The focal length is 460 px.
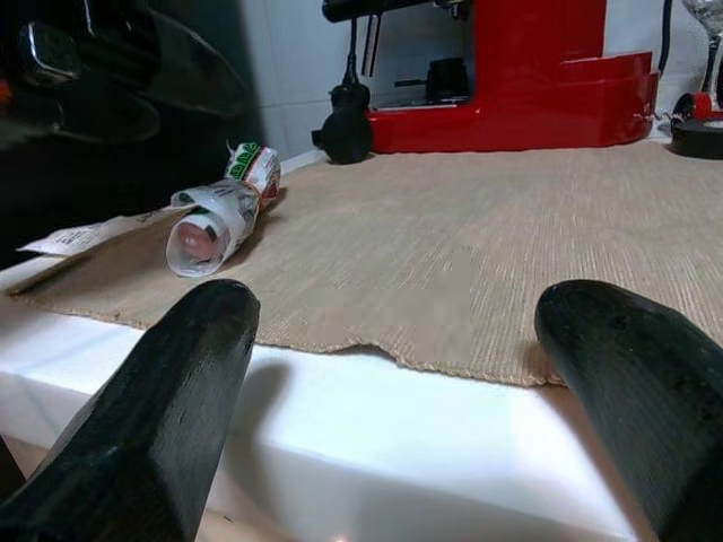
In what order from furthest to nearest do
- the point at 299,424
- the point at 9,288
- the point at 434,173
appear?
1. the point at 434,173
2. the point at 9,288
3. the point at 299,424

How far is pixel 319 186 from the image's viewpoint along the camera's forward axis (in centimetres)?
34.0

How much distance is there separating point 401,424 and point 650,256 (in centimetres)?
11.9

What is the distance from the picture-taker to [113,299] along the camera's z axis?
18.5 centimetres

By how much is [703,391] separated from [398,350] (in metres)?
0.08

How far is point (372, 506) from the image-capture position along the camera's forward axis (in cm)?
9.8

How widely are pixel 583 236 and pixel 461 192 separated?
3.98 inches

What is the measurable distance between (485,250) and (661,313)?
0.12 meters

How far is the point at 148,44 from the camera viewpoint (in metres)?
0.15

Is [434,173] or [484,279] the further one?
[434,173]

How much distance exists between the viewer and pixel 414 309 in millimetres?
149

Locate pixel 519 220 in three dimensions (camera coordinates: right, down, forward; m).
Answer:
(0.075, -0.022, 0.218)

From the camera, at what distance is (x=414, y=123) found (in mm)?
421

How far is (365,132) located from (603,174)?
208 mm

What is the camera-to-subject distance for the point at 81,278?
0.690 feet

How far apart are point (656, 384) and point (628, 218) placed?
0.529ft

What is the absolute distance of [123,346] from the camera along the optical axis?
152 millimetres

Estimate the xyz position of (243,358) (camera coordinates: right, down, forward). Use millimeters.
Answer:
(-24, 19, 95)

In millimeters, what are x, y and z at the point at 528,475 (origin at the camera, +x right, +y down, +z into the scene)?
(32, 41, 89)

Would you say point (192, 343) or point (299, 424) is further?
point (299, 424)

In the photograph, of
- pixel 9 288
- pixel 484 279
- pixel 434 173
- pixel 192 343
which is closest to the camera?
pixel 192 343

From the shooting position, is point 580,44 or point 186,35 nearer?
point 186,35

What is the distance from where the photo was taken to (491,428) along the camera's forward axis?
100mm
